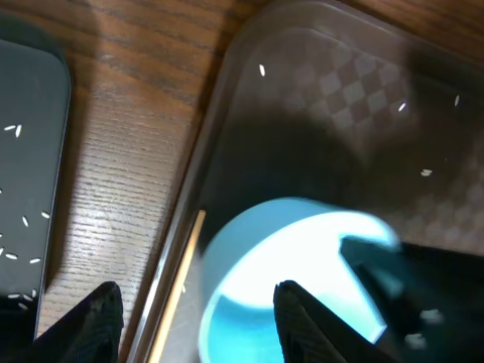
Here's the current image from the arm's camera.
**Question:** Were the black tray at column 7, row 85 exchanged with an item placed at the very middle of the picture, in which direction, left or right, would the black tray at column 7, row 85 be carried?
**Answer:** right

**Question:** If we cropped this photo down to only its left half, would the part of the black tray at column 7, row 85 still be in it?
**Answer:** yes

